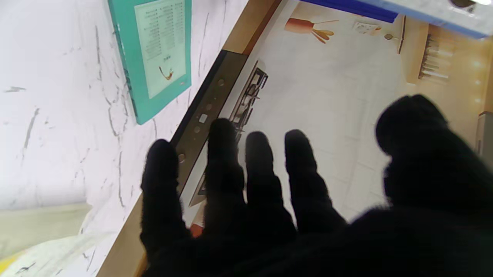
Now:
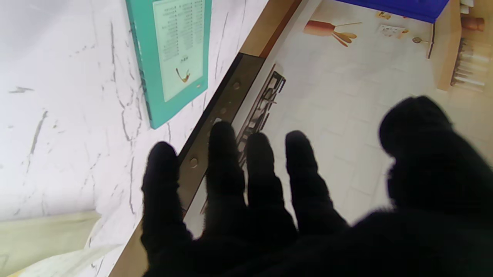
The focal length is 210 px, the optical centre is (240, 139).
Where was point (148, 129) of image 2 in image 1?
[134, 124]
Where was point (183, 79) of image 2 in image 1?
[167, 77]
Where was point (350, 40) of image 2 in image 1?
[328, 38]
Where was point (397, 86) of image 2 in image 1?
[371, 81]
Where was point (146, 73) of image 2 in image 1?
[130, 72]
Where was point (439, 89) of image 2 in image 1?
[409, 82]
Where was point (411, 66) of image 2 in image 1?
[384, 62]
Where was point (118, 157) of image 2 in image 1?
[106, 152]
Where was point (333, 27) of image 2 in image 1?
[312, 24]
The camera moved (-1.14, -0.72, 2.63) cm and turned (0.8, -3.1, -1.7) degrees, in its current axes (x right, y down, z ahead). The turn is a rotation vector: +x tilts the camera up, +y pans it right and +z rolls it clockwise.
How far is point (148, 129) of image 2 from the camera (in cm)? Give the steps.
In image 1: (134, 124)
Lens distortion: small
With the camera's turn undone = (134, 124) rotated by (-0.8, 3.1, 1.7) degrees = (148, 124)
Parallax in y = 124 − 129 = -5 px, too small to triangulate
Estimated depth ≈ 32.8 cm
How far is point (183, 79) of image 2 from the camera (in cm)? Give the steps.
In image 1: (167, 77)
Lens distortion: small
With the camera's turn undone = (167, 77) rotated by (-0.8, 3.1, 1.7) degrees = (182, 79)
Parallax in x = 182 − 183 = -1 px, too small to triangulate
Estimated depth ≈ 35.7 cm
